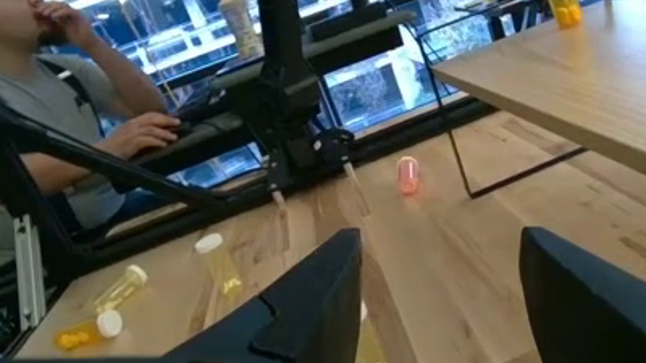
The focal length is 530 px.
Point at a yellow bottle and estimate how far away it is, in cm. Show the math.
Location: (96, 329)
Opposite edges: (58, 346), (121, 318)
Size in pixels = √((121 − 58)² + (346 − 318)²) = 69 px
True size ≈ 7.2 cm
Distance = focal length × true size ÷ size in pixels = 530 × 7.2 ÷ 69 = 55.3 cm
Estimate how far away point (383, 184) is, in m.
0.677
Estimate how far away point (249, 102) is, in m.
0.721
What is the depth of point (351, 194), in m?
0.686
